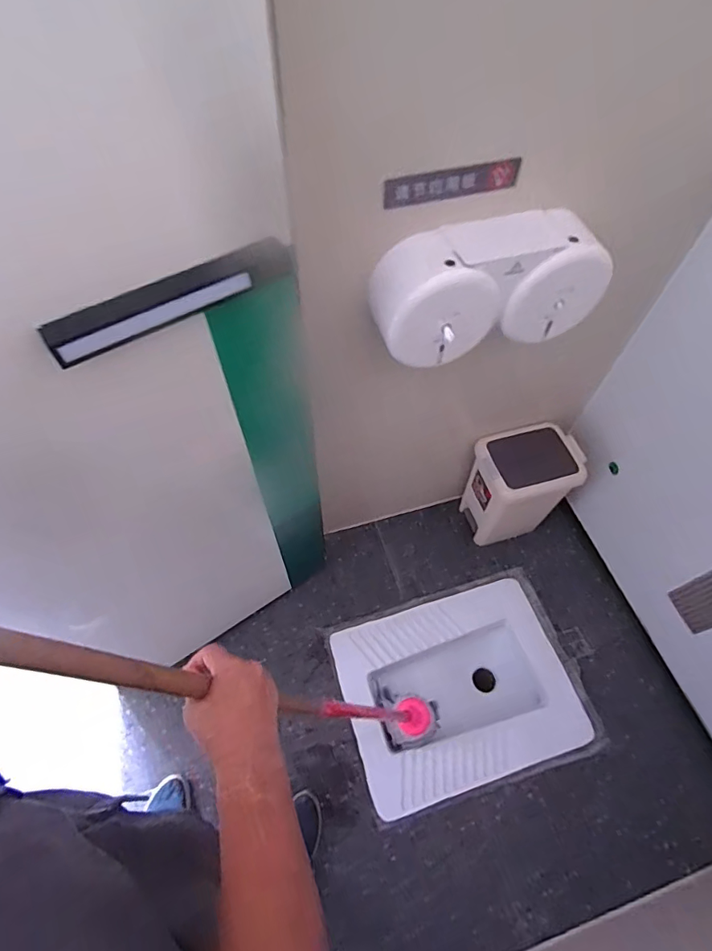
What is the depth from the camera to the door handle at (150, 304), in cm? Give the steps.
Edges: (49, 349), (291, 252)
True size parallel to the image plane ≈ 25.9 cm
Size in pixels = √((291 - 49)² + (349 - 252)²) = 261 px
Focal length ≈ 480 px
Depth = focal length · true size / size in pixels = 480 · 25.9 / 261 = 47.6 cm
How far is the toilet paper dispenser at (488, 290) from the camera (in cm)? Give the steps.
Edges: (371, 313), (611, 257)
True size parallel to the image plane ≈ 37.8 cm
Size in pixels = √((611 - 371)² + (313 - 257)²) = 246 px
Depth = focal length · true size / size in pixels = 480 · 37.8 / 246 = 73.8 cm
